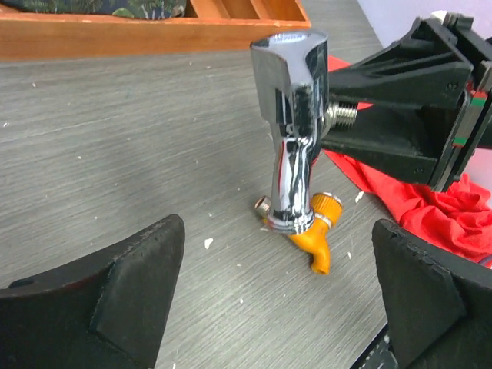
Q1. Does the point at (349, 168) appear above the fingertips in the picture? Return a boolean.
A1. True

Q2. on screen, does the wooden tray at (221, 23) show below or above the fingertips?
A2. Above

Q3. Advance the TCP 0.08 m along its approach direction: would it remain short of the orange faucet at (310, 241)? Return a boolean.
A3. True

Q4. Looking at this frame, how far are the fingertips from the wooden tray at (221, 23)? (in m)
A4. 0.284 m

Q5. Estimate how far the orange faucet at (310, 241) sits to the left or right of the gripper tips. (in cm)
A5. Right: 3.3 cm

